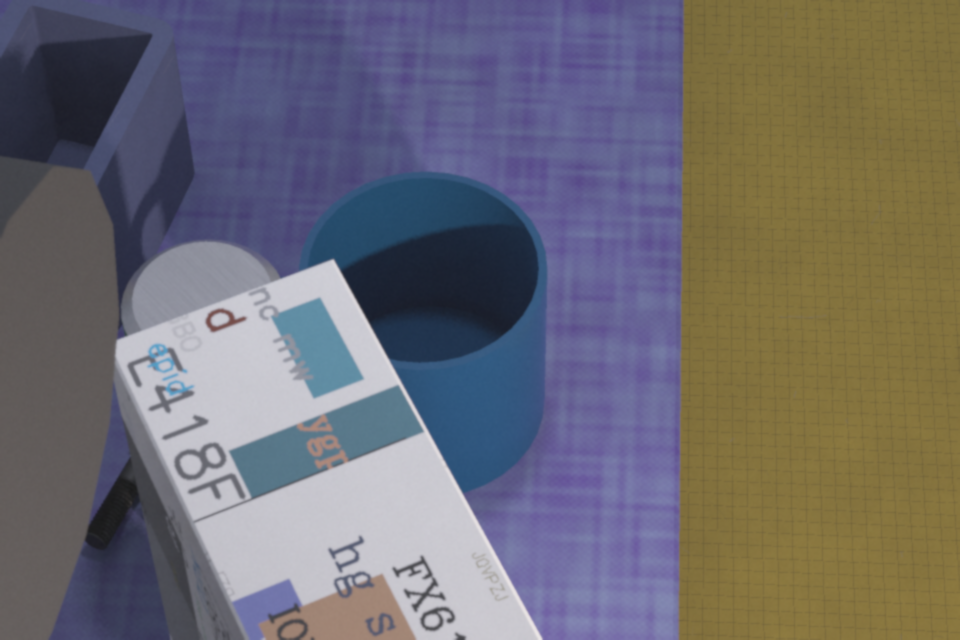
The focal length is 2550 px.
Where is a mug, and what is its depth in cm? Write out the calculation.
Location: (448, 302)
Opposite edges: (368, 182), (542, 418)
Span in the image = sqrt((542 - 368)^2 + (418 - 182)^2) = 293 px
Actual span ≈ 10.9 cm
Depth = focal length * actual span / span in the image = 2550 * 10.9 / 293 = 94.9 cm
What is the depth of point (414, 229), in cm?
93.6
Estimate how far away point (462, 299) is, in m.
0.968
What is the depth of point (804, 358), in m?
1.927
